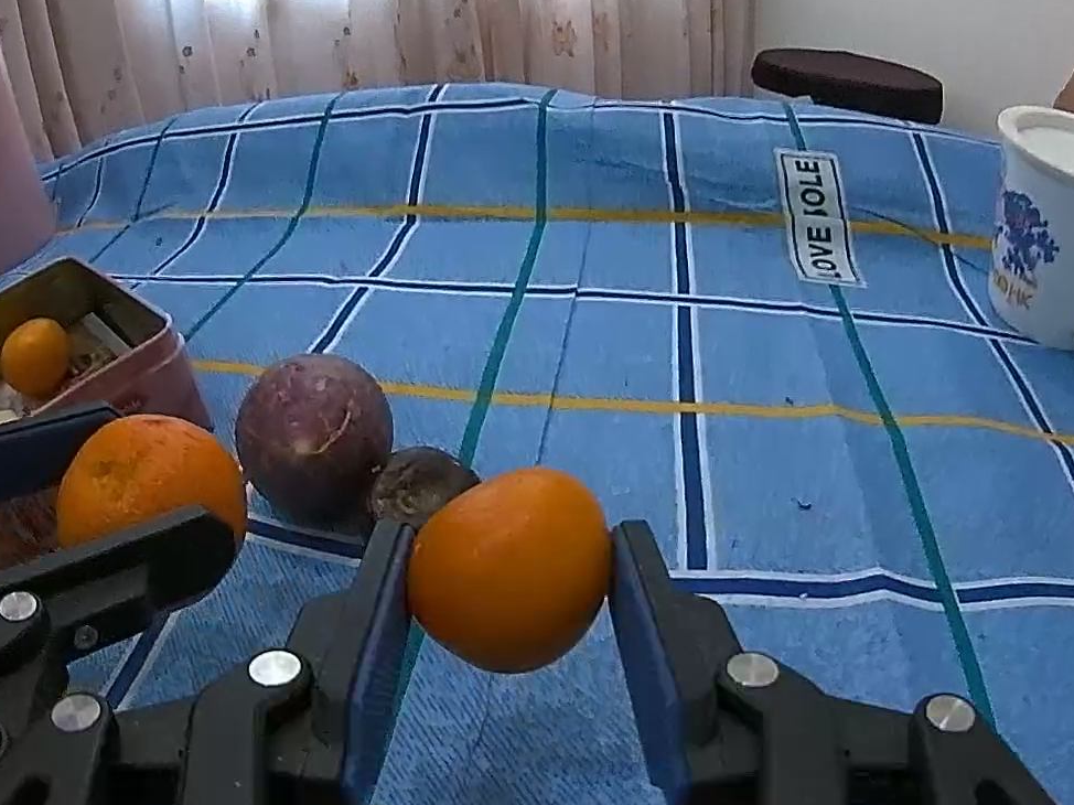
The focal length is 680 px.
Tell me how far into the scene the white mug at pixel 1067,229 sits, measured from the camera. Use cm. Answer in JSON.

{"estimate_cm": 21.4}

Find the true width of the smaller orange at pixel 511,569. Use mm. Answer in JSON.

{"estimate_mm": 36}

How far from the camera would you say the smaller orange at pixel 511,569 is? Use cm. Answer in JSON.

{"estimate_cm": 10.3}

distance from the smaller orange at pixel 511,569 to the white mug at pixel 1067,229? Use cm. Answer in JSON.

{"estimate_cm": 28.3}

